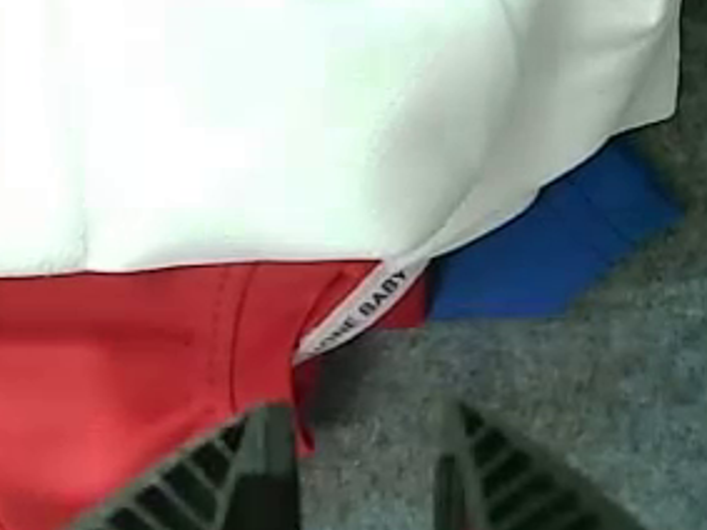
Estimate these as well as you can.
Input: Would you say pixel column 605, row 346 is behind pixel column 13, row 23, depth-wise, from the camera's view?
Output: Yes.
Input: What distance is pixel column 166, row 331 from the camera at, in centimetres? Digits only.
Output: 22.6
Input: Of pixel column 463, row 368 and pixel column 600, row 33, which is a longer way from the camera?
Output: pixel column 463, row 368
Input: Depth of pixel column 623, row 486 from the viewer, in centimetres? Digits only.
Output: 23.6
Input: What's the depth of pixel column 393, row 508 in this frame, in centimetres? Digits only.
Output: 24.7
